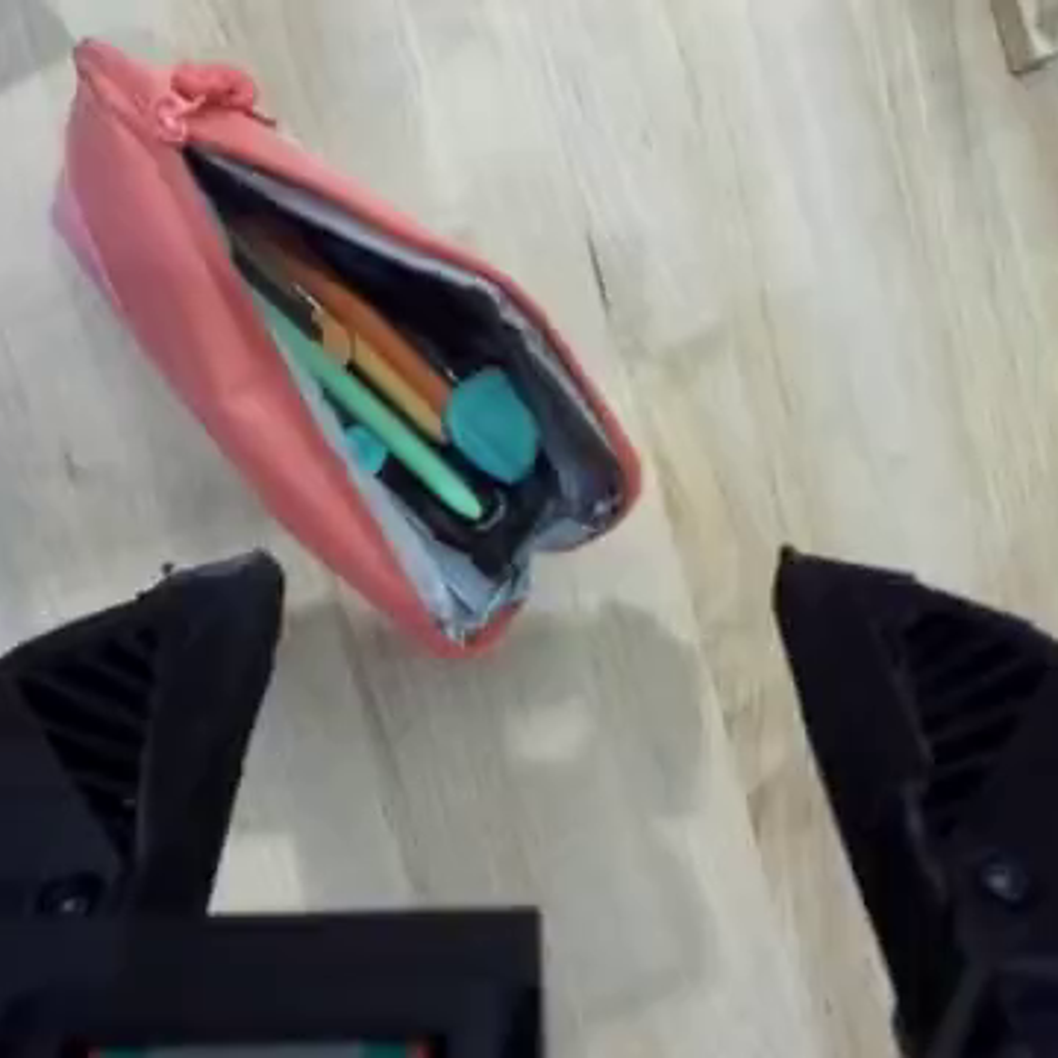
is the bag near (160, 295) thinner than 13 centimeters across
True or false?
true
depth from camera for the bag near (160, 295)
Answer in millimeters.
330 millimeters
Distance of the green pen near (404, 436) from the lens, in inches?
14.7 inches
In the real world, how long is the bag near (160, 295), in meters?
0.209 meters
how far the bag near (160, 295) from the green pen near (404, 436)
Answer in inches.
3.6 inches
